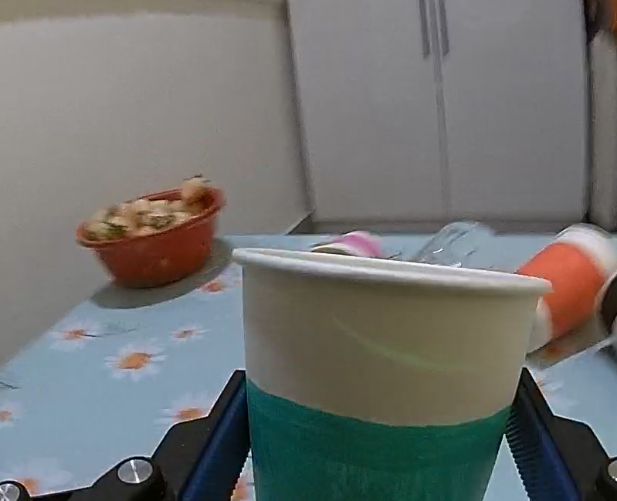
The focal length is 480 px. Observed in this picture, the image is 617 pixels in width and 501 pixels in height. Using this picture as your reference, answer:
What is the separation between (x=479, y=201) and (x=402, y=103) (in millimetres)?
440

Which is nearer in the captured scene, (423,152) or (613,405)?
(613,405)

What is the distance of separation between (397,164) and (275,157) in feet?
1.409

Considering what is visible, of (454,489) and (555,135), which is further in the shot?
(555,135)

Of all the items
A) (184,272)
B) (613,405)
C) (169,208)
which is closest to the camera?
(613,405)

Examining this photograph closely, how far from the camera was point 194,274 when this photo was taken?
535mm

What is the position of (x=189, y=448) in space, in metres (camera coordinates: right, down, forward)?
(-0.024, 0.038, 0.085)

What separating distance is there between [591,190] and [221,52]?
127.8 centimetres

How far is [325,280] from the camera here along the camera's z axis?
7.8 cm

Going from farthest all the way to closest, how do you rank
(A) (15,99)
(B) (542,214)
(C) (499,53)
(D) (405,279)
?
(B) (542,214), (C) (499,53), (A) (15,99), (D) (405,279)

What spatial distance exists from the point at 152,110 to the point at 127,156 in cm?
13.5

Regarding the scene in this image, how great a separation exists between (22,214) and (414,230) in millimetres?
1349

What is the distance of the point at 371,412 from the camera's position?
0.079 meters

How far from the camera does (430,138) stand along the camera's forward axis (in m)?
1.562

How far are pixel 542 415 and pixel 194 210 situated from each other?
0.538m

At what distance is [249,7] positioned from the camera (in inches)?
53.42

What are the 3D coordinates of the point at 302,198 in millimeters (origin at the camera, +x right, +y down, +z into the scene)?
(-25, -196, 1799)

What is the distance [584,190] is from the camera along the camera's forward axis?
1433mm

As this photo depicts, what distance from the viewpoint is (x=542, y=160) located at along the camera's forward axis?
1450 mm

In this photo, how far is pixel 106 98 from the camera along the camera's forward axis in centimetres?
86.4

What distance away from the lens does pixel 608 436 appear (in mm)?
215

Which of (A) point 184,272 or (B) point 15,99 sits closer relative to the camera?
(A) point 184,272

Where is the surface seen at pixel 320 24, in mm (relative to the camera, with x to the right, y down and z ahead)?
(23, -792, 1533)
